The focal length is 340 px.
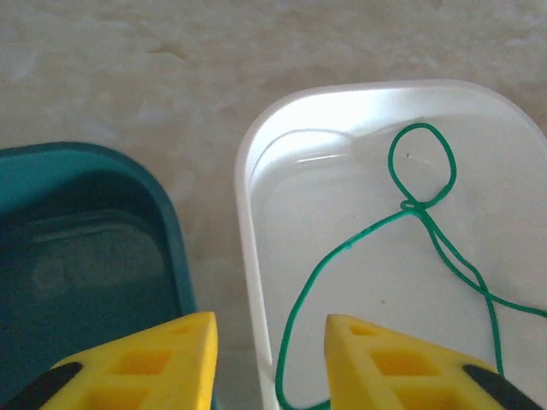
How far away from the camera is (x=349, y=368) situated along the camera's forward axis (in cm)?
6.9

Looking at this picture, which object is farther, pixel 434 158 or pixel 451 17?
pixel 451 17

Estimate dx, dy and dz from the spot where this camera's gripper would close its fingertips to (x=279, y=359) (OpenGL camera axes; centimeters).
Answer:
(0.6, -4.8, -8.7)

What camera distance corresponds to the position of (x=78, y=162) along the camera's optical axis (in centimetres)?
14.8

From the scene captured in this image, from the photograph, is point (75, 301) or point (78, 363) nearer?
point (78, 363)

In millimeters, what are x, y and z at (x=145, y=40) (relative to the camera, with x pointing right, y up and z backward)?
(-88, 120, -240)

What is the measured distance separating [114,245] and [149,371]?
0.136 meters

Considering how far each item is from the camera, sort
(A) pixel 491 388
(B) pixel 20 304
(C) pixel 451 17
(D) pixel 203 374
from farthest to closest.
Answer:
(C) pixel 451 17 > (B) pixel 20 304 > (D) pixel 203 374 > (A) pixel 491 388

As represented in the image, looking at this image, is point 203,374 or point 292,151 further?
point 292,151

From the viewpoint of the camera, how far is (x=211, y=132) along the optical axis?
0.737 feet

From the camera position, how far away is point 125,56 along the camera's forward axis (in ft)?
0.770

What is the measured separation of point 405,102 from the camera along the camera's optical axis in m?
0.180

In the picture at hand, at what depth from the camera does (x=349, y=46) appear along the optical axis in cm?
25.7

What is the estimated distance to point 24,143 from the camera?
0.210 m

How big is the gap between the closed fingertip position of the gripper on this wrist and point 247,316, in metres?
0.104

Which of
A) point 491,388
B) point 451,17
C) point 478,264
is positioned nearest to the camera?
point 491,388

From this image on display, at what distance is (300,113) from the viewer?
0.169m

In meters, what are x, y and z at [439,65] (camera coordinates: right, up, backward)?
(0.135, 0.112, -0.261)

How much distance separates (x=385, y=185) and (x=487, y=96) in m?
0.074

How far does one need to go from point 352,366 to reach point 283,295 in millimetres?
130

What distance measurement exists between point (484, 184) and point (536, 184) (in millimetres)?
29

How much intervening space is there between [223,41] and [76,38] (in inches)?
4.06

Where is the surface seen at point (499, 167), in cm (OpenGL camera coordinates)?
(13.1, 2.3, -18.8)

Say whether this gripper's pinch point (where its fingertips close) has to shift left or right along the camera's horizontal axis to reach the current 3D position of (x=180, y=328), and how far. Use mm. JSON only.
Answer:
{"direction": "left", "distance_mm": 22}

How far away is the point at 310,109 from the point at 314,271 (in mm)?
93

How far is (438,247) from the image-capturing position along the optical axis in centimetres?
21.2

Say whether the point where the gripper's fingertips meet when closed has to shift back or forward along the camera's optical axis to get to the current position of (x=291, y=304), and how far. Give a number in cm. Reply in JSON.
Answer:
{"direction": "forward", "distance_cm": 10.1}
